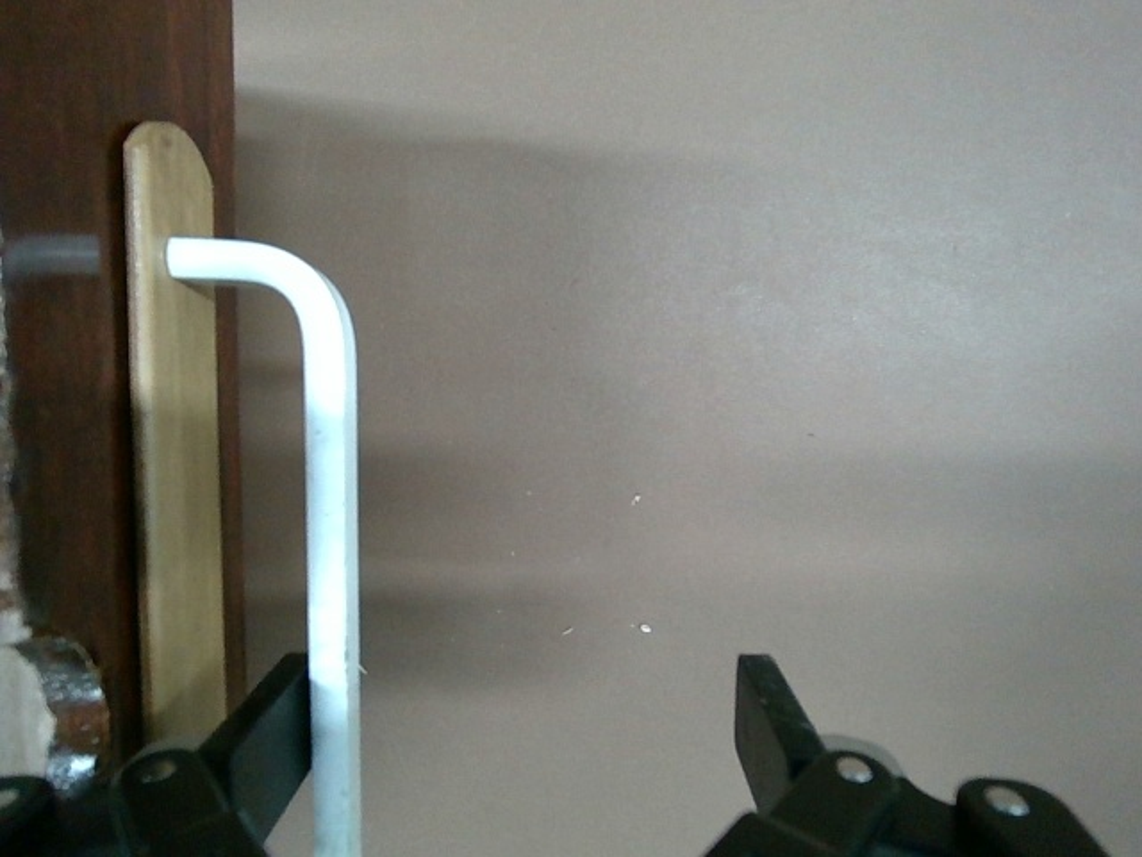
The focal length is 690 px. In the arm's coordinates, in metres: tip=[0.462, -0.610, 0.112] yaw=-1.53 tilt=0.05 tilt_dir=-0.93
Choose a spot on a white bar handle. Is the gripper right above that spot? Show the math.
White bar handle: at (239, 263)
Spot straight below the gripper: (539, 572)
Error right in the picture: about -0.053 m
Error up in the picture: about 0.097 m
Picture right, in the arm's axes = (cos(yaw), sin(yaw)) = (cos(-1.53), sin(-1.53)) = (0.041, -0.999)
Picture up, in the arm's axes = (-sin(yaw), cos(yaw)) = (0.999, 0.041)
Move = error right * picture right + error up * picture up = -0.053 * (0.041, -0.999) + 0.097 * (0.999, 0.041) = (0.095, 0.057) m
New position = tip + move = (0.462, -0.610) + (0.095, 0.057) = (0.557, -0.553) m
Distance to move = sqrt(0.095^2 + 0.057^2) = 0.111 m
Lined up (within 0.02 m)? 0.111 >= 0.02, so no
